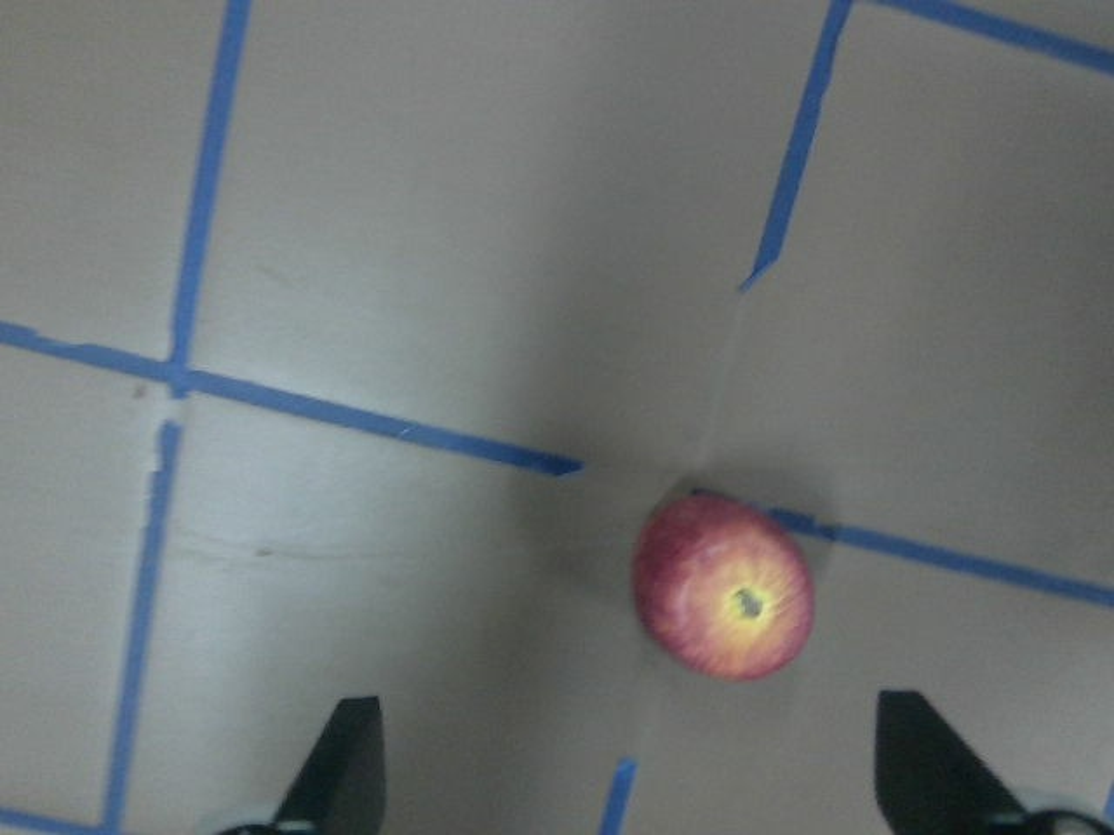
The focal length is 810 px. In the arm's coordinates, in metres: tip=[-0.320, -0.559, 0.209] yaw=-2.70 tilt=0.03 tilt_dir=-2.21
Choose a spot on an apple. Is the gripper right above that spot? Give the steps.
Apple: at (721, 574)
Where the gripper would land: (578, 499)
Gap right in the picture ~ 0.054 m
Gap up in the picture ~ -0.020 m
Picture right, in the arm's axes = (cos(yaw), sin(yaw)) = (cos(-2.70), sin(-2.70)) = (-0.904, -0.427)
Picture up, in the arm's axes = (-sin(yaw), cos(yaw)) = (0.427, -0.904)
Move = gap right * picture right + gap up * picture up = 0.054 * (-0.904, -0.427) + (-0.020) * (0.427, -0.904) = (-0.057, -0.005) m
Goal = tip + move = (-0.320, -0.559) + (-0.057, -0.005) = (-0.377, -0.564) m
Length of the move = sqrt((-0.057)**2 + (-0.005)**2) = 0.057 m
Lined up (within 0.02 m)? 0.057 >= 0.02, so no
